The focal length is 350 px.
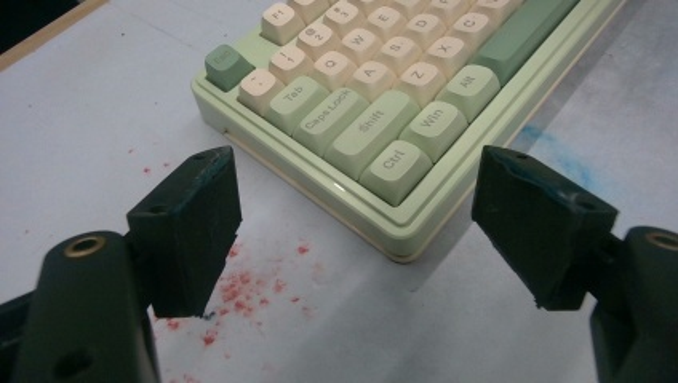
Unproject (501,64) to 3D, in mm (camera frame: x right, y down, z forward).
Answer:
(65, -52, 139)

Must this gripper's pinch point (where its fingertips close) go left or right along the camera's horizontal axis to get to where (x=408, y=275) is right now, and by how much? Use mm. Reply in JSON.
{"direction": "right", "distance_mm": 21}

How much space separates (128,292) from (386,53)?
0.135 metres

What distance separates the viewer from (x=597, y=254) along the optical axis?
0.240ft

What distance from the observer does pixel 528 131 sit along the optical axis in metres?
0.152

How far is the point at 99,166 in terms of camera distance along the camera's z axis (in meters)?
0.204

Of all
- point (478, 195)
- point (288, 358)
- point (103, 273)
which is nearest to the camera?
point (103, 273)

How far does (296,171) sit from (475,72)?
0.272ft

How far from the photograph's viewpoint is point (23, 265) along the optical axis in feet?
0.575

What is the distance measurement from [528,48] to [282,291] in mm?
144

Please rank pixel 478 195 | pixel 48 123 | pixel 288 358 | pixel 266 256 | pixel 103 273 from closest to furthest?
pixel 103 273 → pixel 478 195 → pixel 288 358 → pixel 266 256 → pixel 48 123

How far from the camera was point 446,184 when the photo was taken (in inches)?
4.94

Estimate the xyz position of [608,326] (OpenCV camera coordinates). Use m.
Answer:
(0.052, 0.026, 0.067)

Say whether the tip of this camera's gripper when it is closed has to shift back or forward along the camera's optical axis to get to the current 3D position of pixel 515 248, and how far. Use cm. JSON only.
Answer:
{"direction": "back", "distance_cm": 1.8}

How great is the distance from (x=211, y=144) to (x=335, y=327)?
4.84 inches

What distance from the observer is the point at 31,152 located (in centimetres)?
22.6

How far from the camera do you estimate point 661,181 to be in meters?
0.129

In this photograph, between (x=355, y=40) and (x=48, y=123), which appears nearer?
(x=355, y=40)

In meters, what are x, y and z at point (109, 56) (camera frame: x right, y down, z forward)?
(-0.181, -0.107, 0.272)

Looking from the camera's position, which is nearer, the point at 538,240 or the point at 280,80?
the point at 538,240

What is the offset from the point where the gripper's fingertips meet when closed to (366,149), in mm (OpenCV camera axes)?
(6, -11, 22)

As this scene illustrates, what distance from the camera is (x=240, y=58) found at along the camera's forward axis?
0.167 m

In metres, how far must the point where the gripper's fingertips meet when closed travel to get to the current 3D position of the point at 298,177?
0.047

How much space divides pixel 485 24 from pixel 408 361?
0.461 ft

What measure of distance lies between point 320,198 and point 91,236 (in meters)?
0.086

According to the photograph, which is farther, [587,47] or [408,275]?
[587,47]

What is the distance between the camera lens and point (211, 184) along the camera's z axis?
9.1 centimetres
